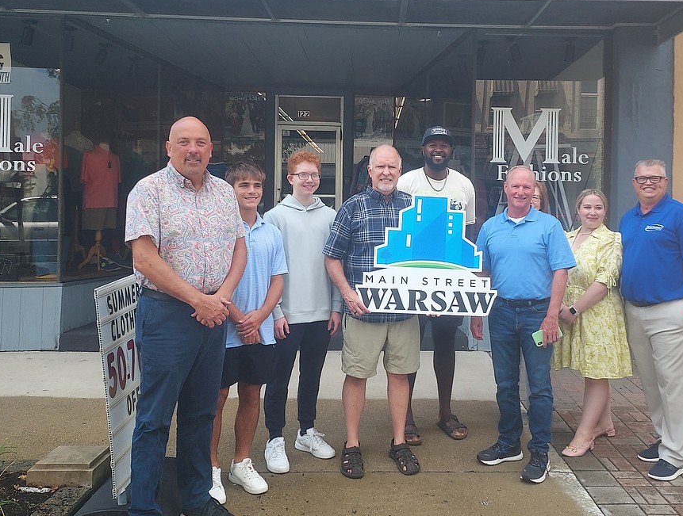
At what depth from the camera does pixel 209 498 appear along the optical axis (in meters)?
3.37

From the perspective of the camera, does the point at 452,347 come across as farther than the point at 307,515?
Yes

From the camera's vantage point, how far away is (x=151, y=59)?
8.23 m

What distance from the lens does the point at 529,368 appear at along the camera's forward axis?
3.96 m

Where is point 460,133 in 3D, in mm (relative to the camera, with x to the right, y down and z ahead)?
(1359, -1422, 7129)

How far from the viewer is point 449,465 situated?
4.09 meters

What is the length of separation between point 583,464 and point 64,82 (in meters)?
6.15

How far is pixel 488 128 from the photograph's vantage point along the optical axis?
6.93 meters

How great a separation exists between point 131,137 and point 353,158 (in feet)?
10.4

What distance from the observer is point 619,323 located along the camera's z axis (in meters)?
4.19

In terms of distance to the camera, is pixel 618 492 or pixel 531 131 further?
pixel 531 131

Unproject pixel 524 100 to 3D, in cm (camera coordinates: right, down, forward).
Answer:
(202, -174, 685)

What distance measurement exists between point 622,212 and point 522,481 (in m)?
3.73

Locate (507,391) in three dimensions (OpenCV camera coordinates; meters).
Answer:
(1.06, 0.85, 4.05)

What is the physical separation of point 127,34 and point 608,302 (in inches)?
232

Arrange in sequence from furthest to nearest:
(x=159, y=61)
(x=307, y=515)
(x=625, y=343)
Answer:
(x=159, y=61) > (x=625, y=343) > (x=307, y=515)

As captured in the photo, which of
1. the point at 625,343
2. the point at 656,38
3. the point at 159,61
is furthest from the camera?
the point at 159,61

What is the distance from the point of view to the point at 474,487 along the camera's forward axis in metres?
3.79

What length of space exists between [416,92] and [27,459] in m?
6.42

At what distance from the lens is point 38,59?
6619 millimetres

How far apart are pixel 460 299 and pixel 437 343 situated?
781 mm

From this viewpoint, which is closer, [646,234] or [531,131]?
[646,234]

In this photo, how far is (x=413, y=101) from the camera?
28.2 feet
